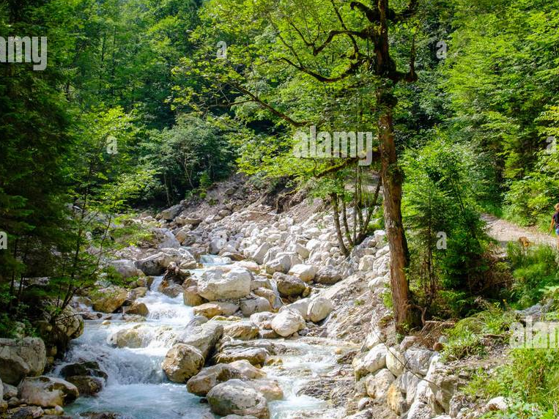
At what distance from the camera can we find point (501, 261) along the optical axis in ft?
34.3

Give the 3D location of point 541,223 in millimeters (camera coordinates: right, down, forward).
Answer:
(9713, 539, 16841)

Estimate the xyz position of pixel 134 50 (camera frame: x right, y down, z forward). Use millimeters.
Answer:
(-13013, -14501, 44572)

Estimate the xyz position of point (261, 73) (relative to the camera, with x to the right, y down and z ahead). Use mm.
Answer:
(-365, -2913, 10196)

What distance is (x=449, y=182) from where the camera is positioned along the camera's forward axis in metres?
9.86

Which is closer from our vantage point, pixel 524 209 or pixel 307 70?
pixel 307 70

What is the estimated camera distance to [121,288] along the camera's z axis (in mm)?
18238

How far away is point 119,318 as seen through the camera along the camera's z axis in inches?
663

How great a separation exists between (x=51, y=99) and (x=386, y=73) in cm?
846

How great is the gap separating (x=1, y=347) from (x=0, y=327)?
0.51 metres

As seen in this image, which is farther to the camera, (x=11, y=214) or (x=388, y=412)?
(x=11, y=214)

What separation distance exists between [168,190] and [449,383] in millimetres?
38145

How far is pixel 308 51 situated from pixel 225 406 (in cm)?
743

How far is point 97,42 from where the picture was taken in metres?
36.1

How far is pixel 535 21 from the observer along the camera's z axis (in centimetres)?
1604

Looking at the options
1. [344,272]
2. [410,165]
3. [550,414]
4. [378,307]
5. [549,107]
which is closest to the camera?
[550,414]

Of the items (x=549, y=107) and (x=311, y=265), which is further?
(x=311, y=265)

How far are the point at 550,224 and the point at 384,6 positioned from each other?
10.8 meters

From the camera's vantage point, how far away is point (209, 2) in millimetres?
10056

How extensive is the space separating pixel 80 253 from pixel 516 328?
1159cm

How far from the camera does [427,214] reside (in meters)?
9.68

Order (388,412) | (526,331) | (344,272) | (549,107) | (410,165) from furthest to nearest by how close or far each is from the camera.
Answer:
(344,272) → (549,107) → (410,165) → (388,412) → (526,331)

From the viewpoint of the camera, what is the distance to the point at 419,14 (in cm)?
1025
